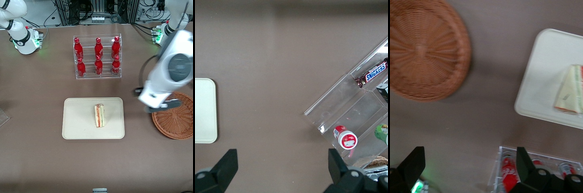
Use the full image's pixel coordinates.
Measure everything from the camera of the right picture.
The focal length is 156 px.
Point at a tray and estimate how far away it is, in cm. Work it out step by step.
Position in the image: (546, 60)
Endpoints: (561, 124), (582, 36)
Apparent size = √((582 - 561)² + (124 - 36)²) = 90 px
Real size ≈ 27.2 cm
Distance = focal length · real size / apparent size = 156 · 27.2 / 90 = 47.1 cm
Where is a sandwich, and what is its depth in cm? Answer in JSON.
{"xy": [574, 89], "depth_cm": 40.8}
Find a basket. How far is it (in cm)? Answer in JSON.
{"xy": [416, 48], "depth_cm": 45.5}
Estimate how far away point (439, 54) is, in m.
0.456
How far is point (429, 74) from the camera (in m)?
0.480
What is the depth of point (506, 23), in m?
0.419
